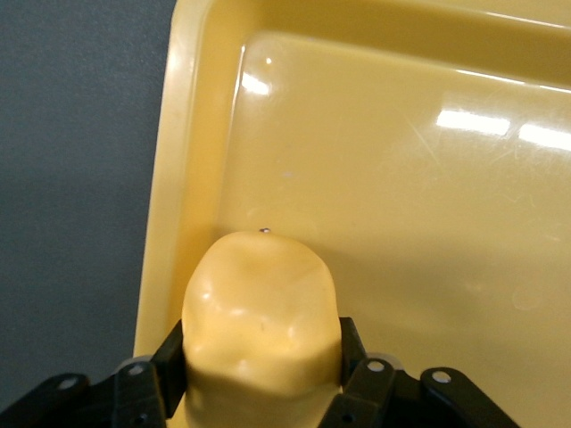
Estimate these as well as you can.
shallower of the point at (434, 144) and the lumpy yellow-tan potato near (260, 324) - The lumpy yellow-tan potato near (260, 324).
the point at (399, 234) depth value - 0.179 metres.
depth to the point at (539, 191) - 0.175 metres.
point-to-point distance the point at (539, 191)–the lumpy yellow-tan potato near (260, 324) - 0.157 metres.
distance from camera to the point at (151, 280) - 0.160 metres.
the point at (28, 173) camera depth - 0.180 metres.
